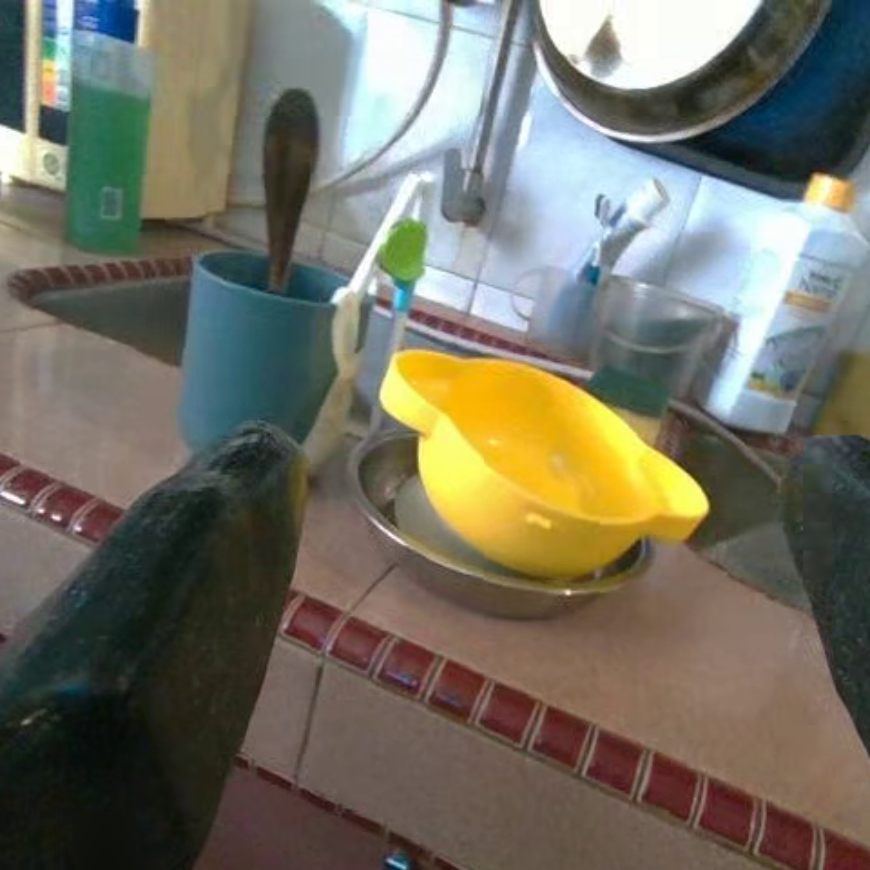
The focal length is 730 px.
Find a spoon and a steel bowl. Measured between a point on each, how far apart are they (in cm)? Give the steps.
Spoon: pixel (292, 122), depth ≈ 24.7 cm
Steel bowl: pixel (655, 95), depth ≈ 64.4 cm
Difference in the image plane ≈ 28.8 cm
Depth difference = 64.4 - 24.7 = 39.7 cm
Straight-line distance = √(difference in the image plane² + depth difference²) = √(28.8² + 39.7²) = 49.0 cm
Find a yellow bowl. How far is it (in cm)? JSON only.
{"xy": [562, 517], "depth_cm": 26.7}
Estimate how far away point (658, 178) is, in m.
0.731
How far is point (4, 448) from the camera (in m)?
0.318
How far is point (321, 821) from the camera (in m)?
0.313
